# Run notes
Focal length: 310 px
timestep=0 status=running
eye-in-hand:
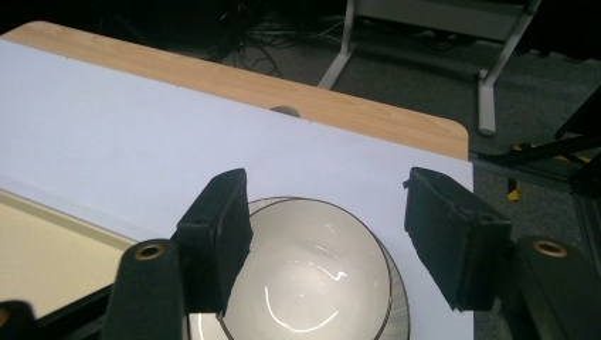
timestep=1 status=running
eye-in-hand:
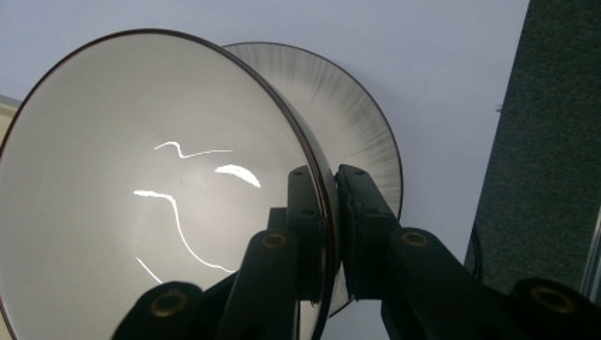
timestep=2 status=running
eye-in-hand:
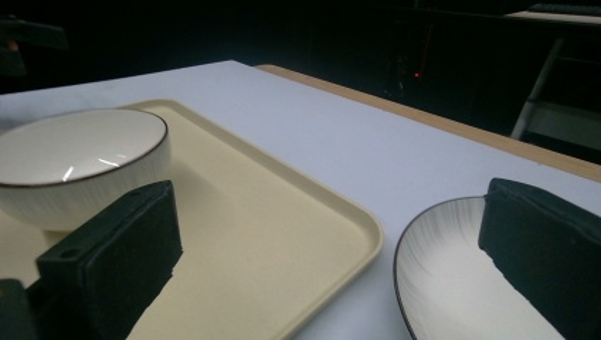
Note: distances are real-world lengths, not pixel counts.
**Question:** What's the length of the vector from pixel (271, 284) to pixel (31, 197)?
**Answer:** 14.5 cm.

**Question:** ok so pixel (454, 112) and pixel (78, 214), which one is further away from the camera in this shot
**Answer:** Pixel (454, 112).

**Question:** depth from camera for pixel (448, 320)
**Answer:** 17.1 cm.

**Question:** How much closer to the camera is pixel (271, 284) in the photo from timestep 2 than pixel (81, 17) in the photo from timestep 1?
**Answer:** 5.1 cm.

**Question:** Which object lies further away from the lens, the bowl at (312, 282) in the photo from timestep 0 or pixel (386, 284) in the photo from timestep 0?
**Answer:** The bowl at (312, 282) in the photo from timestep 0.

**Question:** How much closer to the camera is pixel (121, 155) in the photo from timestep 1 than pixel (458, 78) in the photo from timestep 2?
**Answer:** 154.2 cm.

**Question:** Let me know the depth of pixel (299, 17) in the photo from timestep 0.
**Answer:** 181.1 cm.

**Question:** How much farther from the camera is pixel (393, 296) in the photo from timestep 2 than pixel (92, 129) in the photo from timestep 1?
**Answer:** 7.6 cm.

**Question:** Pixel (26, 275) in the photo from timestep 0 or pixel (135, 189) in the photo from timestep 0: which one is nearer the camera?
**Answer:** Pixel (26, 275) in the photo from timestep 0.

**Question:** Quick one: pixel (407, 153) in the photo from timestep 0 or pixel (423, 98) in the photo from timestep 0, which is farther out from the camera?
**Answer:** Pixel (423, 98) in the photo from timestep 0.

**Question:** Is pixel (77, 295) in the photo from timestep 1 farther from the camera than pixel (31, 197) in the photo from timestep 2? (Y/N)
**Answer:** N.

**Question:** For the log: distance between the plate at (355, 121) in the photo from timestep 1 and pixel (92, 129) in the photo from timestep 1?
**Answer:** 13.7 cm.

